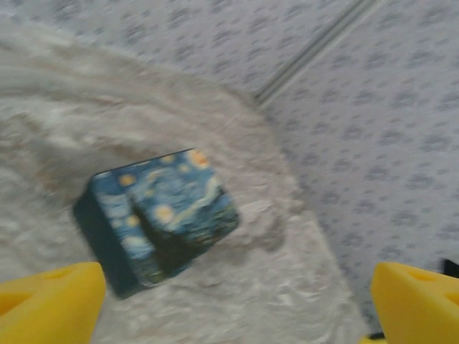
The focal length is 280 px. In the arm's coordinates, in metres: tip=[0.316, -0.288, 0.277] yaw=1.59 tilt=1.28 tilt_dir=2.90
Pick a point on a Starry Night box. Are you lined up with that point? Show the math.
Starry Night box: at (148, 215)
Going straight down, the gripper lands: below the picture
Error right in the picture ≈ 0.034 m
Error up in the picture ≈ 0.131 m
Picture right, in the arm's axes = (cos(yaw), sin(yaw)) = (cos(1.59), sin(1.59)) = (-0.019, 1.000)
Picture up, in the arm's axes = (-sin(yaw), cos(yaw)) = (-1.000, -0.019)
Move = error right * picture right + error up * picture up = 0.034 * (-0.019, 1.000) + 0.131 * (-1.000, -0.019) = (-0.132, 0.032) m
New position = tip + move = (0.316, -0.288) + (-0.132, 0.032) = (0.184, -0.256) m
Length of the move = sqrt((-0.132)^2 + 0.032^2) = 0.136 m
Lined up (within 0.02 m)? 0.136 >= 0.02, so no
